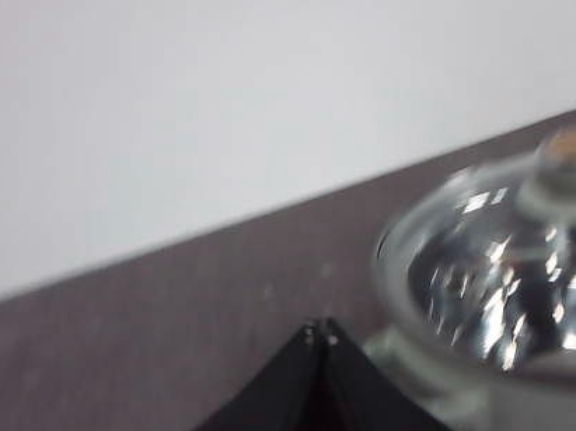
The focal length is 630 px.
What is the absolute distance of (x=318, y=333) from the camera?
0.406 ft

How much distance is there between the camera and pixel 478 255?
15.63 inches

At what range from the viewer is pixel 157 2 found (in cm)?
71.7

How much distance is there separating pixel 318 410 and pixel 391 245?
27.3 centimetres

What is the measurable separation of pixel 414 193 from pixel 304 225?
0.457 feet

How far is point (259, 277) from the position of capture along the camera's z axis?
681 millimetres

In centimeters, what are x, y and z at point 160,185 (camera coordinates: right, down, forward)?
(-15.7, -3.7, 79.6)

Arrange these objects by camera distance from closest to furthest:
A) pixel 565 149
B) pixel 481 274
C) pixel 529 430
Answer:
pixel 529 430, pixel 565 149, pixel 481 274

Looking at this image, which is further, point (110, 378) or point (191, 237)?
point (191, 237)

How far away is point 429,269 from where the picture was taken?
14.77 inches

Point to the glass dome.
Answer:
(562, 295)

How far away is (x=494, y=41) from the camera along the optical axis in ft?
2.698

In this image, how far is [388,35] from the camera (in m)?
0.790

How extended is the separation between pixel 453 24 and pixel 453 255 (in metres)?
0.504

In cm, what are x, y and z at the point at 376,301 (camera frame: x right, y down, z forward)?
(8.2, 8.0, 58.4)

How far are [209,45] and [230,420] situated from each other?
0.701 metres

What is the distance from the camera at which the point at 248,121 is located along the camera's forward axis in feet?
2.604
